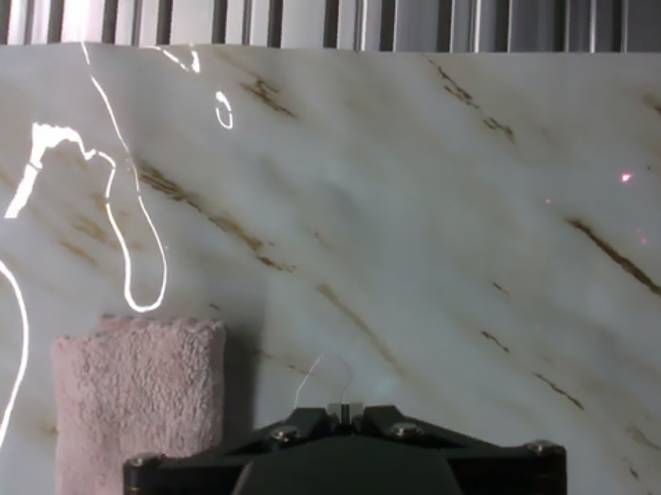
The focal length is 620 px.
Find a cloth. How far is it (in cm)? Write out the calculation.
Position in the image: (137, 401)
Opposite edges: (57, 406), (223, 406)
Apparent span = 223 - 57 = 166 px
Actual span: about 9.7 cm
Distance = focal length * actual span / apparent span = 620 * 9.7 / 166 = 36.2 cm
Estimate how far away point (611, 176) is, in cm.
42.5
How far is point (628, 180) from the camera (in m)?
0.425
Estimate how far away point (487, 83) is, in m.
0.432
